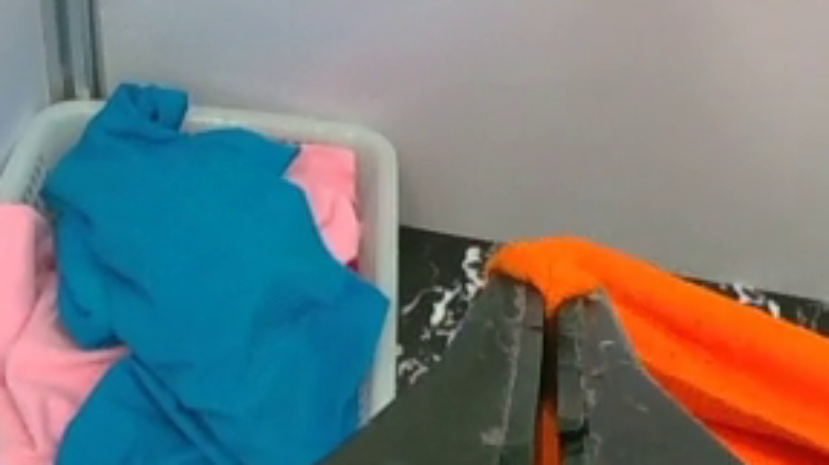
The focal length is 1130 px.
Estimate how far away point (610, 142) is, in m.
0.87
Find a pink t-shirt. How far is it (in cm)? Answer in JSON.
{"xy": [12, 353], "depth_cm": 63.9}
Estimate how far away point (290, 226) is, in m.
0.74
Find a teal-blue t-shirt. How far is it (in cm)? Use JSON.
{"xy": [206, 290], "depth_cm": 67.1}
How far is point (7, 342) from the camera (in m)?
0.65
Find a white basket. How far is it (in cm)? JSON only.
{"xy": [371, 209], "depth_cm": 81.2}
